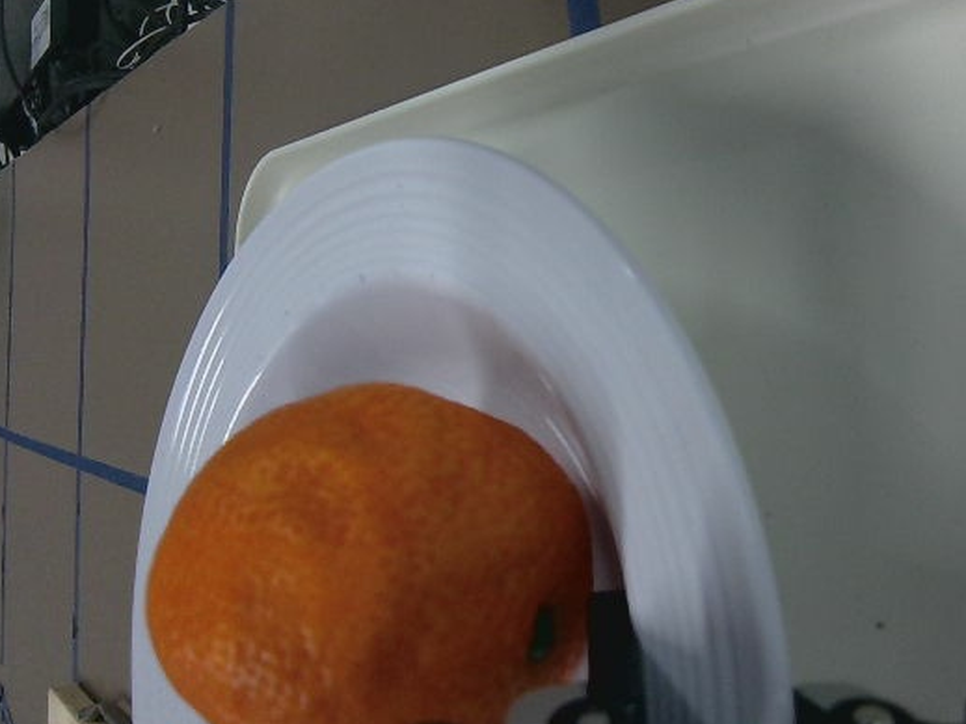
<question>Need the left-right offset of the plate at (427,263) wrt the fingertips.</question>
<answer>42 millimeters left</answer>
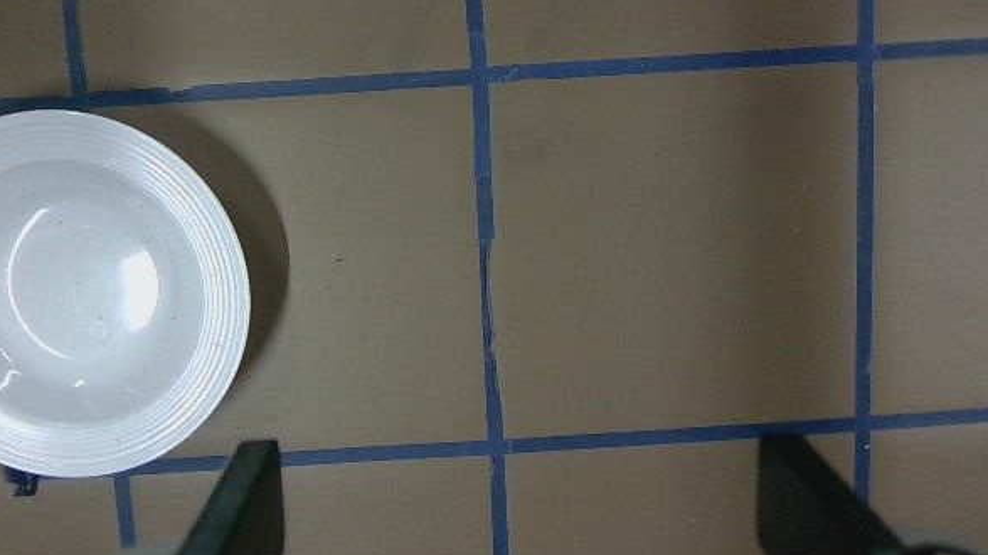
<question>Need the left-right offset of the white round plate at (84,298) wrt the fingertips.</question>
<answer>248 millimeters left</answer>
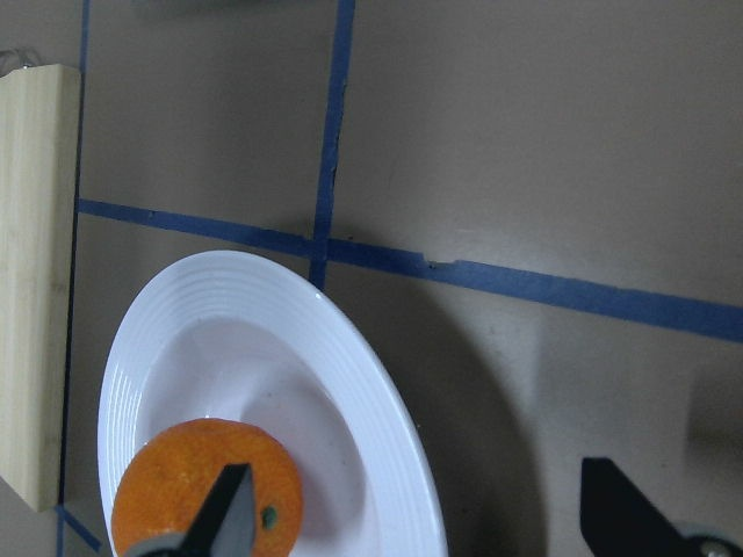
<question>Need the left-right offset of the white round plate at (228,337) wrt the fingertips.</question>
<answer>79 millimeters left</answer>
